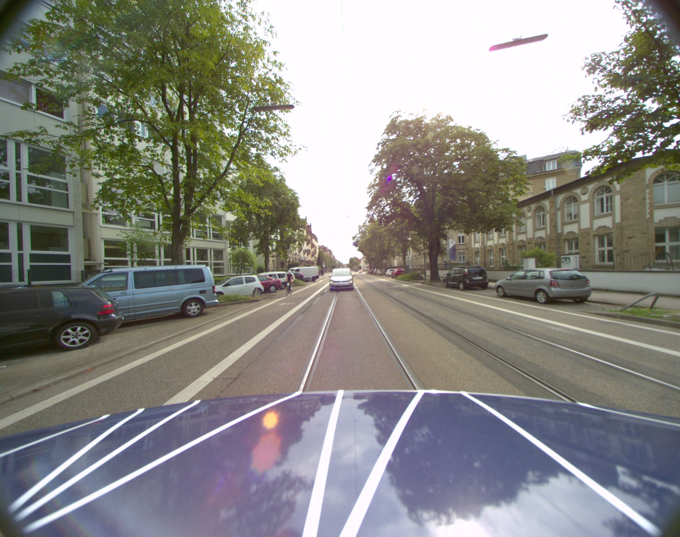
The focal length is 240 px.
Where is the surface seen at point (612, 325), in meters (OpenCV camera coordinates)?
(7.51, 1.50, 6.61)

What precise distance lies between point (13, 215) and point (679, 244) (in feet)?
118

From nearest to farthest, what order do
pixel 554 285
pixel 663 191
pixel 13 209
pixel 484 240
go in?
pixel 554 285
pixel 13 209
pixel 663 191
pixel 484 240

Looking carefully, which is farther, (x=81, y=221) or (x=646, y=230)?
(x=646, y=230)

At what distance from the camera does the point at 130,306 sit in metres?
7.58

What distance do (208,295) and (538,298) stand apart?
519 inches

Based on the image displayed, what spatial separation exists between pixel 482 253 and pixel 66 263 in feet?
129

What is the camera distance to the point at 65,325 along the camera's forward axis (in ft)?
17.1

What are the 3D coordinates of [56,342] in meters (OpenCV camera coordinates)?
(-6.12, 1.53, 5.12)

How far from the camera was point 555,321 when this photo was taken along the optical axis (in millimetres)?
7206

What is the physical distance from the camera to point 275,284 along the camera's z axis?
732 inches

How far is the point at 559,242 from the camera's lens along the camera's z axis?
68.9ft

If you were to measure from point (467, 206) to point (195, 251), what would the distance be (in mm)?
29345

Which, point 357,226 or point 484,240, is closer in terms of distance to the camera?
point 484,240

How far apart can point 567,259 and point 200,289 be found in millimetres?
18775

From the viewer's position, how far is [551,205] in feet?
71.0

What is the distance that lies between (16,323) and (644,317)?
15.4 meters

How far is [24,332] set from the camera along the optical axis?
15.9 ft

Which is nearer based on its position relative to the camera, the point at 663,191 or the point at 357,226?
the point at 663,191

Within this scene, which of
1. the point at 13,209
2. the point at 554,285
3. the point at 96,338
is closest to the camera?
the point at 96,338

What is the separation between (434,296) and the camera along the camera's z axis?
13532 millimetres

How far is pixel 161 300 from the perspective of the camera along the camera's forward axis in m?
8.14

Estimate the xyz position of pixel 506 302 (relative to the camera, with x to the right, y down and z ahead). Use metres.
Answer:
(7.65, 1.47, 11.09)
